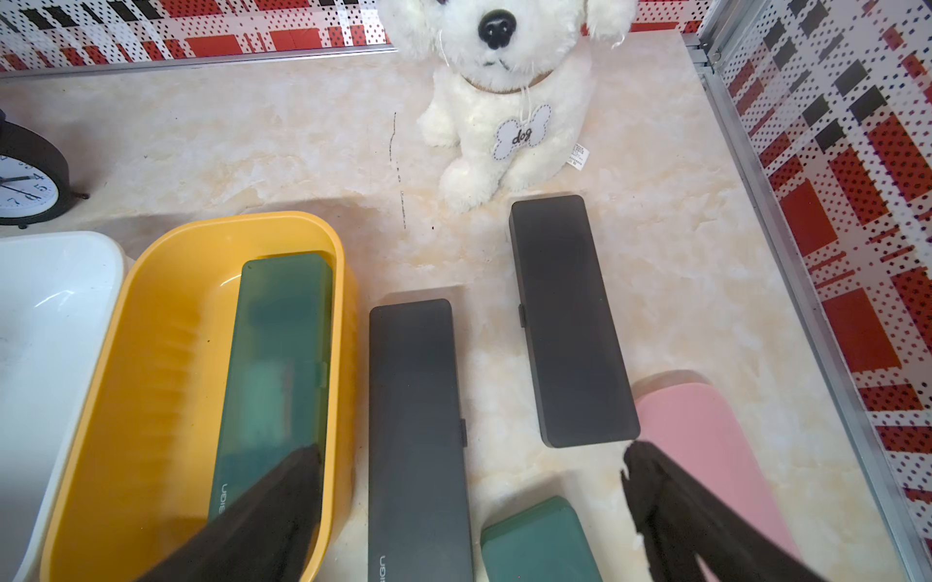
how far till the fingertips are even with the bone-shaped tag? 21.6 centimeters
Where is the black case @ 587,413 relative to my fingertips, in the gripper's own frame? 8.5 centimeters right, 9.7 centimeters down, 11.3 centimeters forward
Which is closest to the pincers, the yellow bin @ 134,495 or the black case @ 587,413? The black case
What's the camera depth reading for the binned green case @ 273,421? 24.1 centimeters
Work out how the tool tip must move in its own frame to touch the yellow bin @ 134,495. 23.5 centimeters left, 13.6 centimeters down, 7.8 centimeters forward
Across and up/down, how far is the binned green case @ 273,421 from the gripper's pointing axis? 14.7 centimeters left, 10.3 centimeters down
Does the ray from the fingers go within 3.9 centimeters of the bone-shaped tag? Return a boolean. False
